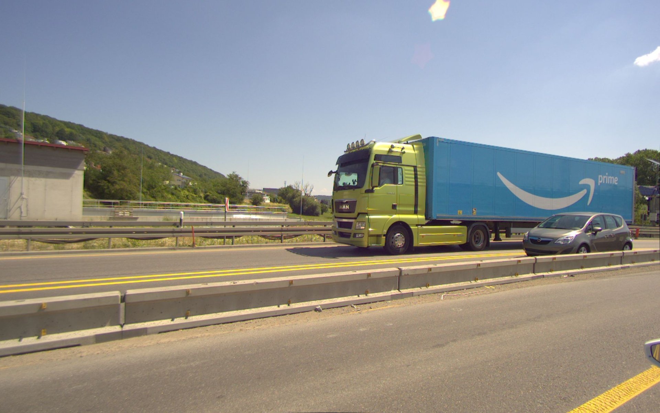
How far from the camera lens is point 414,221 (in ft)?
38.6

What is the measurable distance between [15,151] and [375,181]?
69.3 feet

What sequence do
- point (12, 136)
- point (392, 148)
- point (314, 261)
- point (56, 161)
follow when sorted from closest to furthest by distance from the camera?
point (314, 261) < point (392, 148) < point (12, 136) < point (56, 161)

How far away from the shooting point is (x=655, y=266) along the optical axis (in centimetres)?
976

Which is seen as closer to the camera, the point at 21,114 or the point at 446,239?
the point at 446,239

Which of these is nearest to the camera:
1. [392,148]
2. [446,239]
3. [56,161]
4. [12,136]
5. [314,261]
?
[314,261]

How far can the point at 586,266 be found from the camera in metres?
8.81

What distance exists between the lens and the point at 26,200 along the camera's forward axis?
1961cm

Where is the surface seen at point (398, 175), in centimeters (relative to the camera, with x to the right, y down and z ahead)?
(230, -115, 1184)

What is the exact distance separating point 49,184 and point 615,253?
89.5 ft

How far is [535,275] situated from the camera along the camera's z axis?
25.1ft

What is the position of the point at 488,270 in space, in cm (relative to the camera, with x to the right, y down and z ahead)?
(327, 124, 710)

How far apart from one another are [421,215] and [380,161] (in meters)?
2.46

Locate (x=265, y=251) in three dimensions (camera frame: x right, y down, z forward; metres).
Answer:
(-2.11, 1.29, 10.73)

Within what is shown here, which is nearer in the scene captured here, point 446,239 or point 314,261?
point 314,261

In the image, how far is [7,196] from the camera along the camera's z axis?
1903 cm

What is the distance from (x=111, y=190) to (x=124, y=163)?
22.1 ft

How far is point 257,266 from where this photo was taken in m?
8.21

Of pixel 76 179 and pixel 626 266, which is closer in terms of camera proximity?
pixel 626 266

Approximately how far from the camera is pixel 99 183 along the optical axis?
77795mm

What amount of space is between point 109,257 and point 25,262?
1626mm

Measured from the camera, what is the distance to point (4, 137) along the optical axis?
18684 mm

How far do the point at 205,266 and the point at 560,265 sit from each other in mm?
8588
